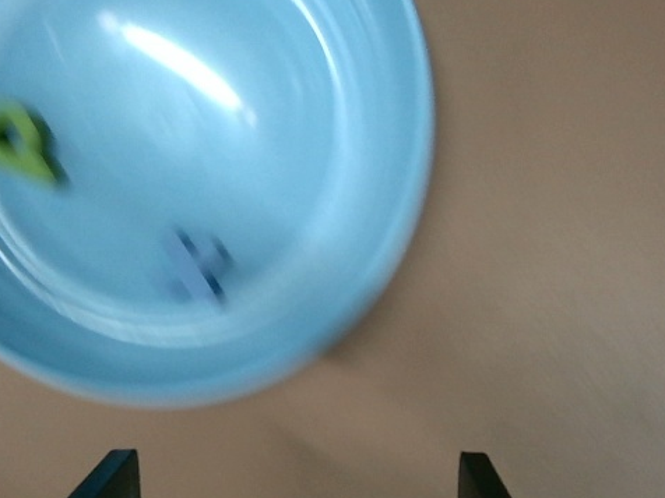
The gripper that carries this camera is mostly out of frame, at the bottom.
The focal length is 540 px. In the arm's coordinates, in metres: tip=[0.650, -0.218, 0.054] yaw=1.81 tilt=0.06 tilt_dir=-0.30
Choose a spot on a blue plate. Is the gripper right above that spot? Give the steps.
Blue plate: at (227, 89)
Going straight down, the gripper lands at: (311, 410)
Gap right in the image ≈ -0.029 m
Gap up in the image ≈ 0.126 m
Image right, in the arm's axes = (cos(yaw), sin(yaw)) = (cos(1.81), sin(1.81)) = (-0.237, 0.972)
Image up, in the arm's axes = (-sin(yaw), cos(yaw)) = (-0.972, -0.237)
Move = gap right * image right + gap up * image up = -0.029 * (-0.237, 0.972) + 0.126 * (-0.972, -0.237) = (-0.116, -0.058) m
New position = tip + move = (0.650, -0.218) + (-0.116, -0.058) = (0.534, -0.276) m
Length of the move = sqrt((-0.116)^2 + (-0.058)^2) = 0.130 m
Lined up (within 0.02 m)? 0.130 >= 0.02, so no
